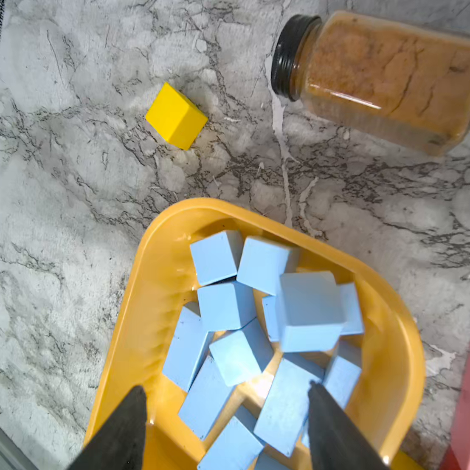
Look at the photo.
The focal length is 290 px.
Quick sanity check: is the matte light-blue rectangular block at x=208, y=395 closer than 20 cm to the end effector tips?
yes
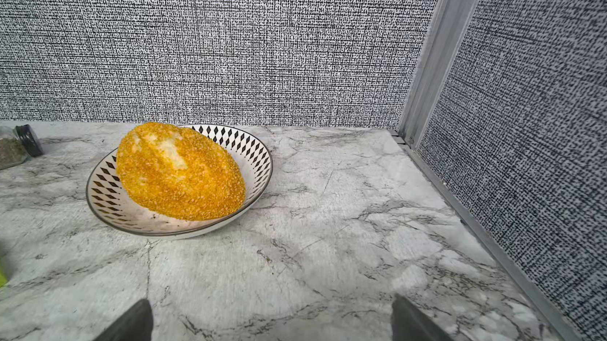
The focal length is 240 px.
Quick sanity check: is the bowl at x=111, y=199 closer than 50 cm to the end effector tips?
yes
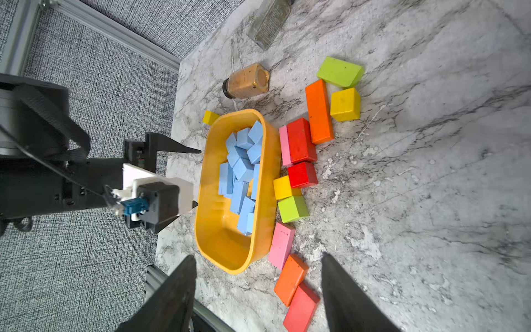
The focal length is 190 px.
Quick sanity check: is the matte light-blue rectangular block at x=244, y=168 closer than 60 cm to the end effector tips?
yes
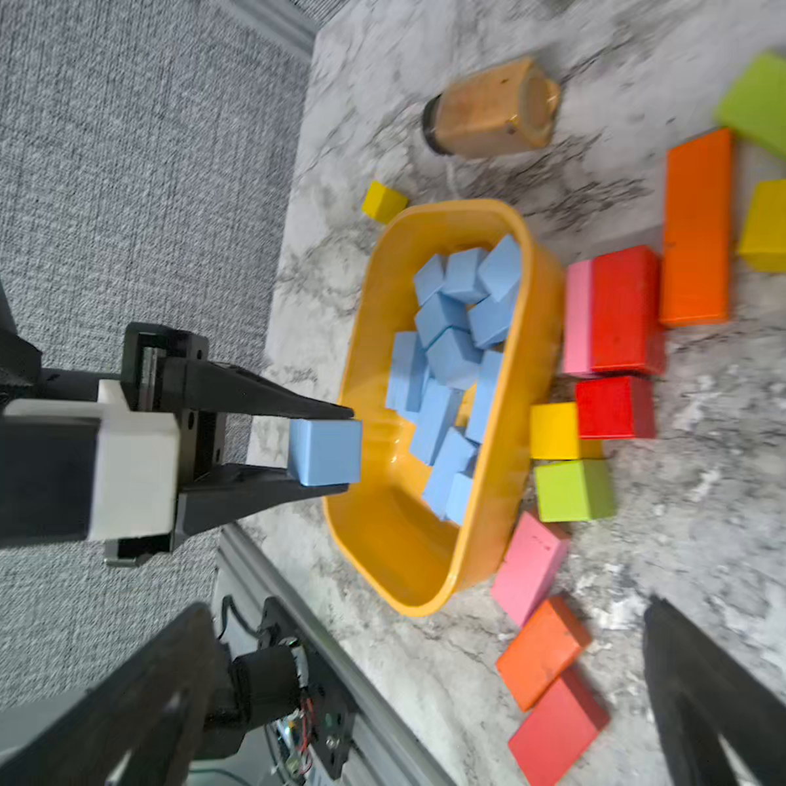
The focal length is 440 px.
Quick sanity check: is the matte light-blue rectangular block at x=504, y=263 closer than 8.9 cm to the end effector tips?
no
